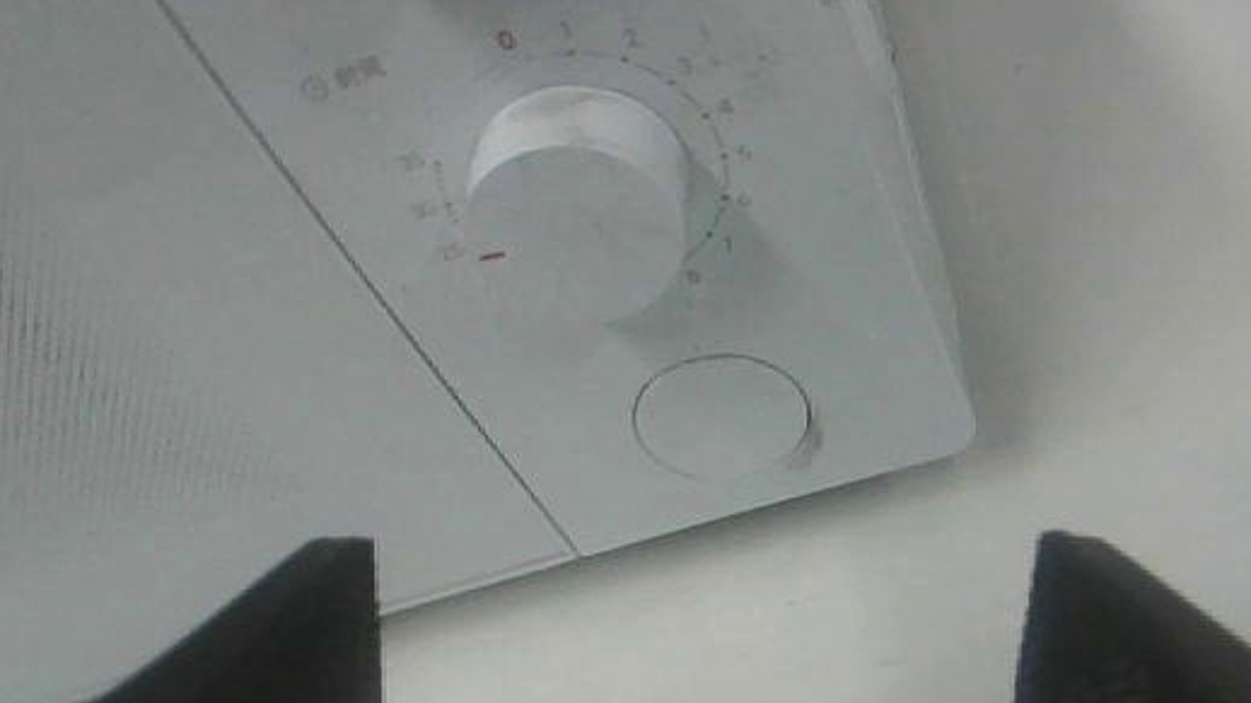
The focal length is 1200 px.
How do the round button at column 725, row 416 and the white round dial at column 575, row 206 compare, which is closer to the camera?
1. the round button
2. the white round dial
2
